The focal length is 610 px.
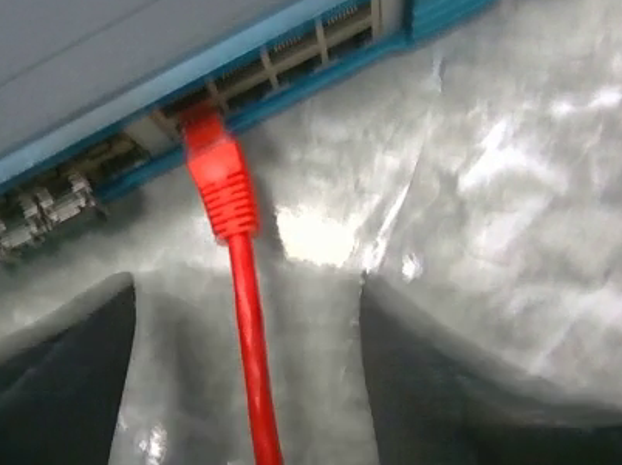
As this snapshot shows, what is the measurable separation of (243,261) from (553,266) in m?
0.075

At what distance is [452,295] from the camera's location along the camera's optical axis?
0.153 m

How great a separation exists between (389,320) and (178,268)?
0.069 meters

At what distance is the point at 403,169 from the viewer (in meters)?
0.160

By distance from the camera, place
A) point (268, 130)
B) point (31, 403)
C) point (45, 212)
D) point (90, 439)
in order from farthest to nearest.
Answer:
1. point (268, 130)
2. point (45, 212)
3. point (90, 439)
4. point (31, 403)

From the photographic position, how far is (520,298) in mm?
151

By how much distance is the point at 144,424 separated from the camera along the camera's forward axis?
156 mm

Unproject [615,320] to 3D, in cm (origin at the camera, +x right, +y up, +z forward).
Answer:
(7.1, -2.0, 14.7)

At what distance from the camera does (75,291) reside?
16.4cm

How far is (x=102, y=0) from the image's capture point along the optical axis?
0.425 feet

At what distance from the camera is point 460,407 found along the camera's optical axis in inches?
2.96

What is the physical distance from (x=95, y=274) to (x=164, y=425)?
45 millimetres

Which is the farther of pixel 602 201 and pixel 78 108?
pixel 602 201

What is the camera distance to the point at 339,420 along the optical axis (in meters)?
0.150

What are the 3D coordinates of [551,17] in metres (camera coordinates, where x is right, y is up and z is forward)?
(0.063, 0.056, 0.162)

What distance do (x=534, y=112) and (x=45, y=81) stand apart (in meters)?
0.119

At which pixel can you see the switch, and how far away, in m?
(70, 2), 0.130 m

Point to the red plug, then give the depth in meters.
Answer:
(218,178), 0.141 meters

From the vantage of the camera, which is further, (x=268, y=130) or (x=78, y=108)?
(x=268, y=130)

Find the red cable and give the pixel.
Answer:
(257, 388)
